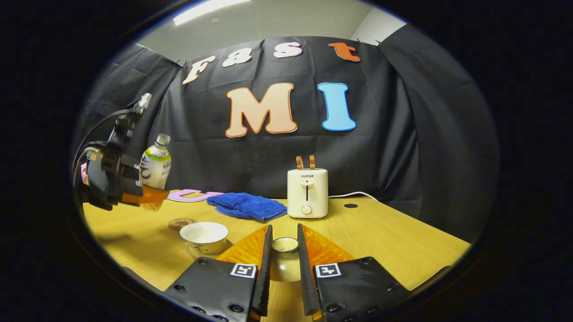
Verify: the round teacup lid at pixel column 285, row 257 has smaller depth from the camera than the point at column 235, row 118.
yes
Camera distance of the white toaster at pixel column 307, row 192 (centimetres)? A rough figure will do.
about 41 cm
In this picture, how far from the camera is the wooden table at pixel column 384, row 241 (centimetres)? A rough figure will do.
about 21 cm
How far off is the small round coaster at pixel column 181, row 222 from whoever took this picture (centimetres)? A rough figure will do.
about 29 cm
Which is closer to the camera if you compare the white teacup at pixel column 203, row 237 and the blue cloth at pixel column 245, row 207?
the white teacup
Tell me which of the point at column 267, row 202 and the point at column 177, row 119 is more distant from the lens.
the point at column 177, row 119
